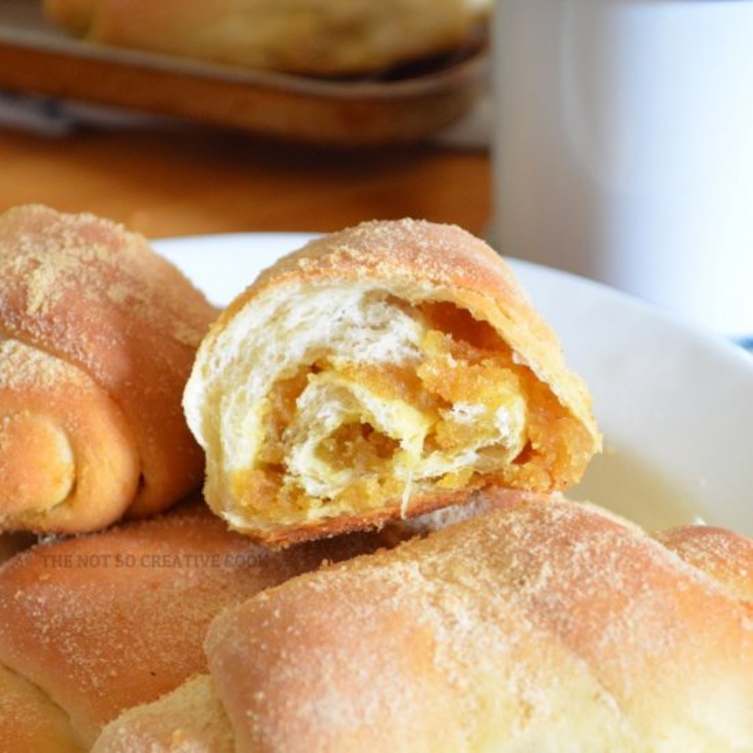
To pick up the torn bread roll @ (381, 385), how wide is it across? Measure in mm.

60 millimeters

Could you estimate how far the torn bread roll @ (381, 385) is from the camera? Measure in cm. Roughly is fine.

29 centimeters

